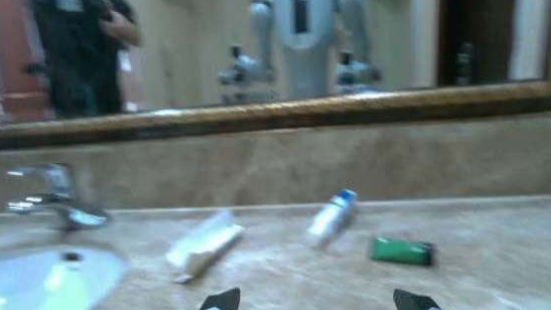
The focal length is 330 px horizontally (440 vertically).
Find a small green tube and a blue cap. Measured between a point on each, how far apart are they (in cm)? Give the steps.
Small green tube: pixel (402, 250), depth: about 50.5 cm
Blue cap: pixel (347, 195), depth: about 63.6 cm
Offset in the image plane: about 9.2 cm
Depth offset = 63.6 - 50.5 = 13.1 cm
Distance = sqrt(offset in the image plane^2 + depth offset^2) = sqrt(9.2^2 + 13.1^2) = 16.0 cm
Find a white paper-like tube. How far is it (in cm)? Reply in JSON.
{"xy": [206, 244], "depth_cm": 55.6}
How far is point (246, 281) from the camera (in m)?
0.506
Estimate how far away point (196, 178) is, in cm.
75.2
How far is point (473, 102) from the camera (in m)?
0.632
